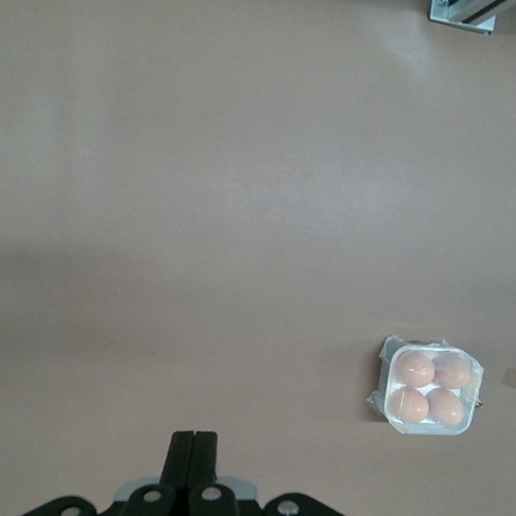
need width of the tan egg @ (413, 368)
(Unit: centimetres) 4.3 cm
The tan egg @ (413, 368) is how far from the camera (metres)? 0.528 m
